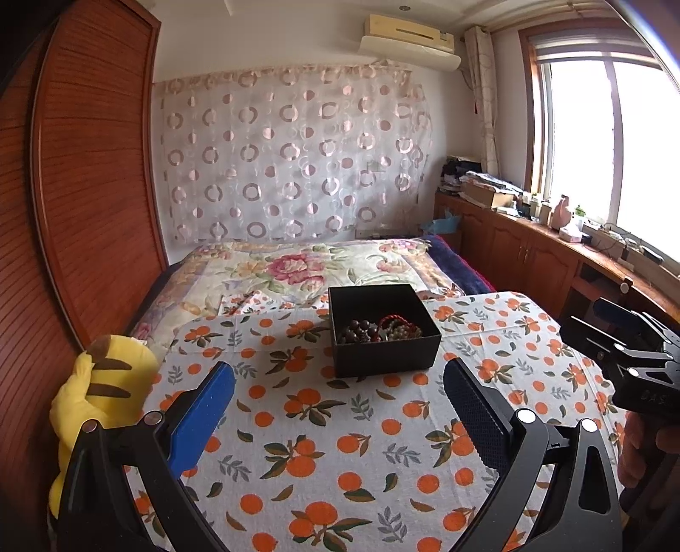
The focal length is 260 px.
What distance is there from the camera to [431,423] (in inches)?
9.62

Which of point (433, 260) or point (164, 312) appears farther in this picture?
point (433, 260)

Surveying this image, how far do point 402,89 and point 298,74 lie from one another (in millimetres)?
865

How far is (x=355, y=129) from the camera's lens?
1.814m

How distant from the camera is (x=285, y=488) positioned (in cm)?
18.2

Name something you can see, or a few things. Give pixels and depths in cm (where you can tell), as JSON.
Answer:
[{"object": "bed", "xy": [298, 268], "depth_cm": 120.4}, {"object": "yellow plush toy", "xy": [100, 391]}, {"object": "black box", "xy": [383, 336]}, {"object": "orange-print cloth", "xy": [323, 442], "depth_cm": 22.9}]

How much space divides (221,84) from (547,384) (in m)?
2.423

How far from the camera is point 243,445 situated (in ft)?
0.720

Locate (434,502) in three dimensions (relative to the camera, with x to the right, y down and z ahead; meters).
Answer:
(0.086, 0.191, 0.164)

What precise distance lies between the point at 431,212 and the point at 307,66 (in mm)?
1702

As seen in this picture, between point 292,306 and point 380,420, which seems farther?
point 292,306

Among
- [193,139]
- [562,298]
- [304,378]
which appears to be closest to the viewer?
[304,378]

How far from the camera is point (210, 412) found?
0.083 m

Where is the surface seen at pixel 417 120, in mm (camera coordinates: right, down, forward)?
(671, -1439, 1828)

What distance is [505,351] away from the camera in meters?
0.331

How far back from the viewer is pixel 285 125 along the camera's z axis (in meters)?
1.711

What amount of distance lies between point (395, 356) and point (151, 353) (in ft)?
1.756

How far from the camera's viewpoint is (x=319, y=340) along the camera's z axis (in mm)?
367
